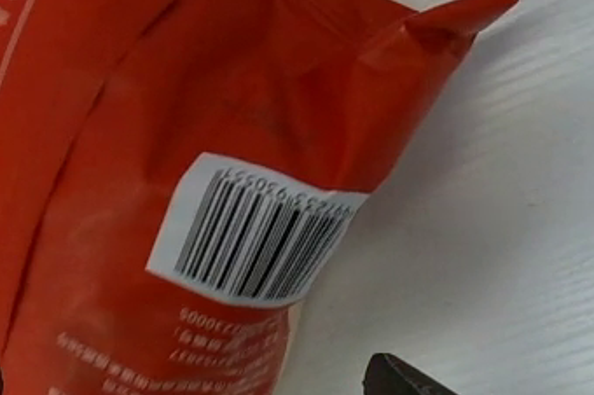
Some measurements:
Question: the red chip bag seen at [161, 109] less than 1 inch from the end effector fingertips
Answer in JSON.
Answer: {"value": false}

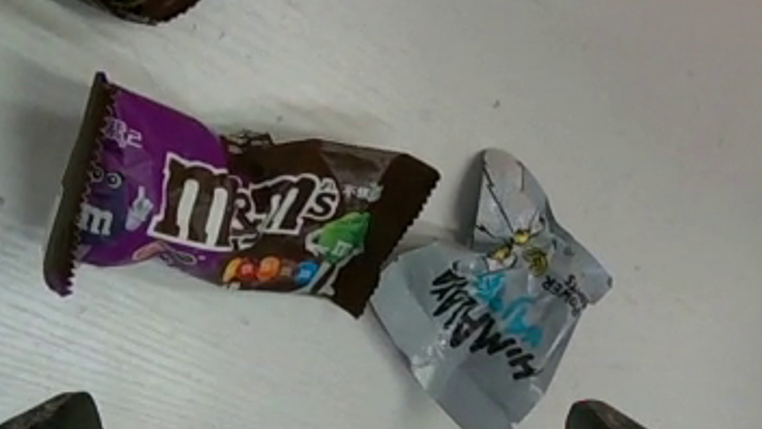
Question: the dark purple packet seen at [247, 213] less than 8 inches from the end effector fingertips
Answer in JSON.
Answer: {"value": true}

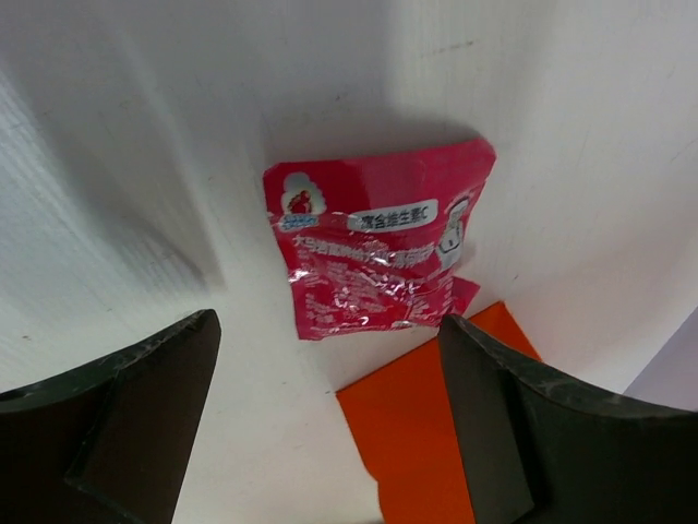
Question: the chip bag seen at [369, 229] less than 0.6 inches from the end effector fingertips
Answer in JSON.
Answer: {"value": false}

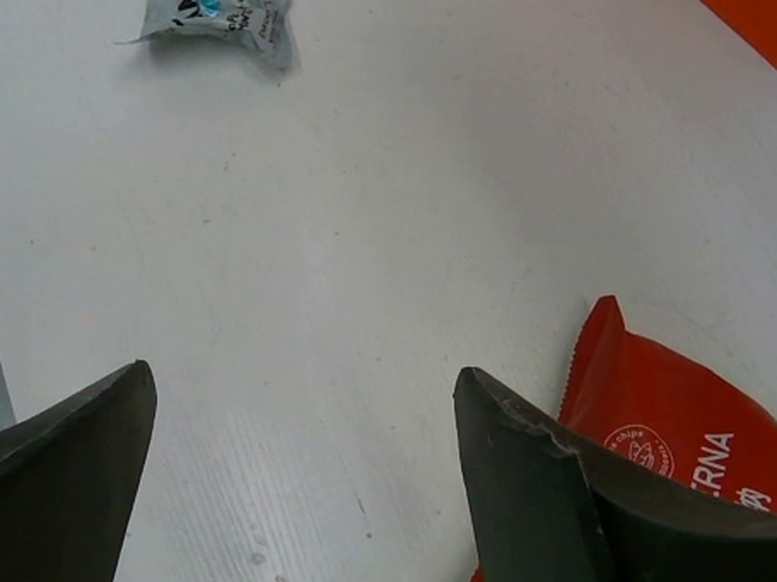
Question: the red chip bag seen at [641, 400] less than 4 inches from the end effector fingertips
Answer in JSON.
Answer: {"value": false}

